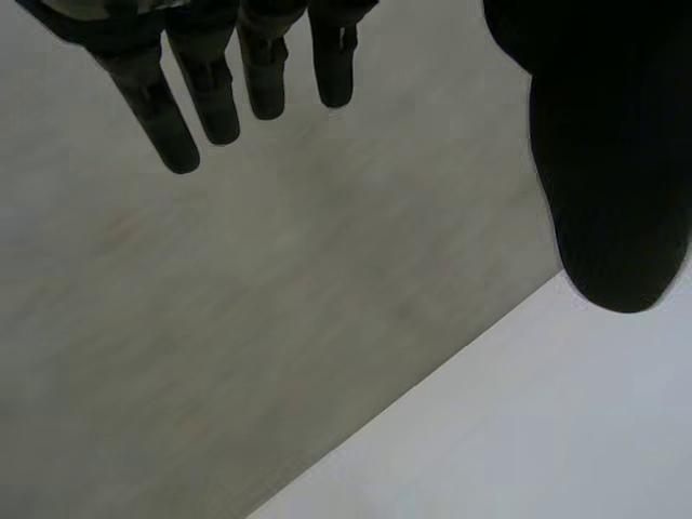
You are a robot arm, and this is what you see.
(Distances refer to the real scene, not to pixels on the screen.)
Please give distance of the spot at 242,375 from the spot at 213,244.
~18.2 cm.
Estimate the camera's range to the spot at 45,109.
~51.3 cm.
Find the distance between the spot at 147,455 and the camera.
~53.2 cm.
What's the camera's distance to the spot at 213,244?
~57.3 cm.
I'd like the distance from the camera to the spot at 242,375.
~57.7 cm.
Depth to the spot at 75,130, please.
~52.3 cm.
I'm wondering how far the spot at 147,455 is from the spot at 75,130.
~41.8 cm.
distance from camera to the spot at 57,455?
~50.0 cm.
